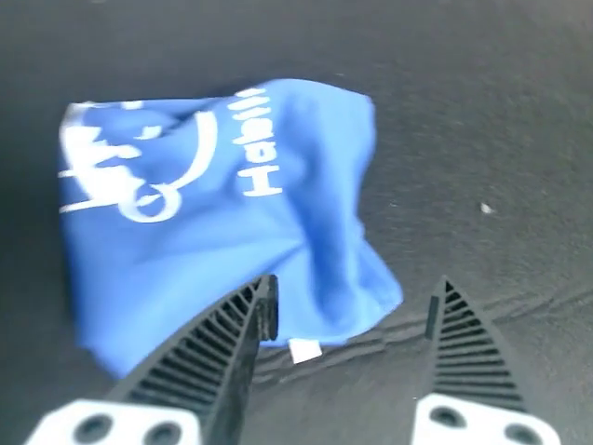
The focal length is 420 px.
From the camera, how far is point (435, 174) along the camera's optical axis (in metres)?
0.30

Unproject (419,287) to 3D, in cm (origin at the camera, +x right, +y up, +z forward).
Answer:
(8.2, -4.3, 28.5)

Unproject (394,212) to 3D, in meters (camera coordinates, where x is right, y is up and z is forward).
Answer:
(0.067, 0.007, 0.290)

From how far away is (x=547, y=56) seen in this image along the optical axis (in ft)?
1.10

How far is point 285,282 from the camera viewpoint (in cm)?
23.5

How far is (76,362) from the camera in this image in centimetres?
24.0

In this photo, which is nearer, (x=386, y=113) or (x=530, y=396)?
(x=530, y=396)

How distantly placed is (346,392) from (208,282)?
0.12 metres

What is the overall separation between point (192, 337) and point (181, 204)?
0.477ft

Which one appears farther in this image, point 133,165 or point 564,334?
point 564,334

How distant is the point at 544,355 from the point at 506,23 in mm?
251

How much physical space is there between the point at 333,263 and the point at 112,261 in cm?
11.8

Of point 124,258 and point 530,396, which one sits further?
point 124,258

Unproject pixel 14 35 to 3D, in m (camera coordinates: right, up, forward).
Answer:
(-0.175, 0.116, 0.258)

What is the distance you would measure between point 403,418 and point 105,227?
0.21 m

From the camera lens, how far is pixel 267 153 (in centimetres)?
24.8

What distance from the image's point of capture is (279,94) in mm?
249

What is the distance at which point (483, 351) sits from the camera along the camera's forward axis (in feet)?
0.31

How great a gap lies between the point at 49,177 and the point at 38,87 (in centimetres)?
5.7

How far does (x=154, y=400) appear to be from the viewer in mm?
83

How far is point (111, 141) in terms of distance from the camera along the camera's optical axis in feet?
0.77

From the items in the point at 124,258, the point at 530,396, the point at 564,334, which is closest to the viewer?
the point at 530,396

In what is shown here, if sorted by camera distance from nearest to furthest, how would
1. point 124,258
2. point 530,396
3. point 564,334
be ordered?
point 530,396
point 124,258
point 564,334
